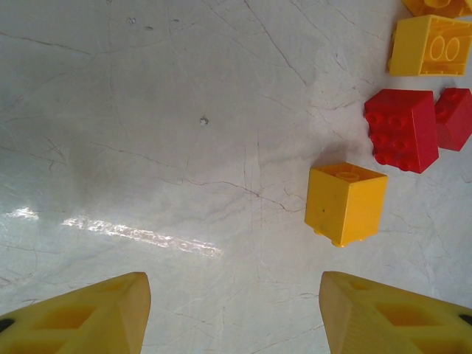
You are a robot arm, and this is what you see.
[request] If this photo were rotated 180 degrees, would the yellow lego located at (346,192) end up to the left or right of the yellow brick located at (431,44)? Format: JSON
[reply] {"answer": "right"}
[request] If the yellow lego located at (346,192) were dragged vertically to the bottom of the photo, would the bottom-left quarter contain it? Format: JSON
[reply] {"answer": "no"}
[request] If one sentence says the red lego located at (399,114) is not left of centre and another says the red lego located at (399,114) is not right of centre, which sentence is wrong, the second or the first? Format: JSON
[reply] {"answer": "the second"}
